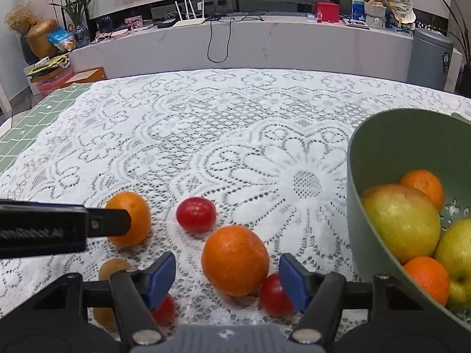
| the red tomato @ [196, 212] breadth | 3.3 centimeters |
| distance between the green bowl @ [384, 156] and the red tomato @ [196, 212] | 16.3 centimeters |
